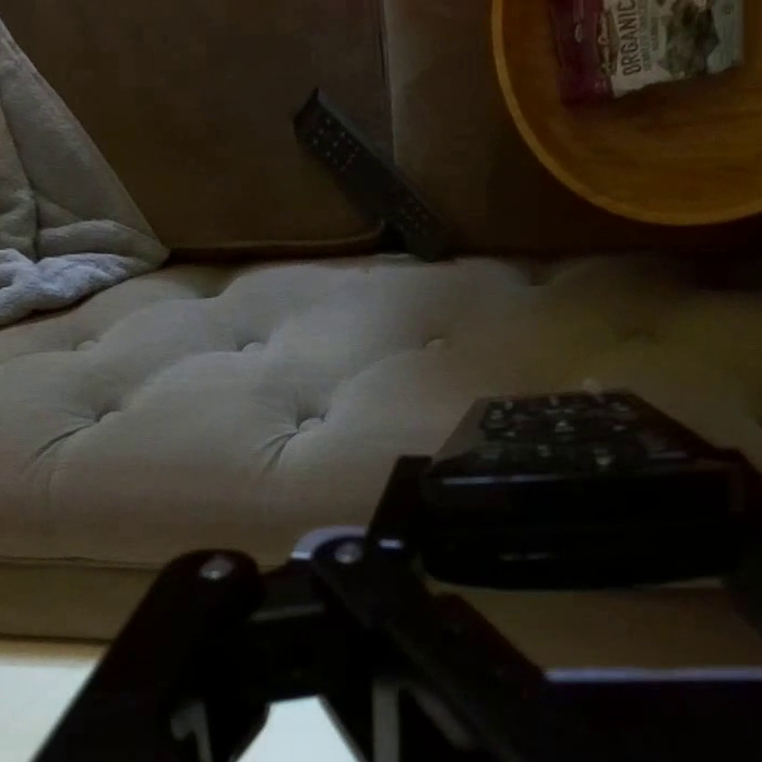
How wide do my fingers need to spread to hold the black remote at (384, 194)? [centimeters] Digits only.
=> 5.1
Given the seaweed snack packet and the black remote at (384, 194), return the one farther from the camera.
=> black remote
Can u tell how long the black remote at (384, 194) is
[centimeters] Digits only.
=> 18.9
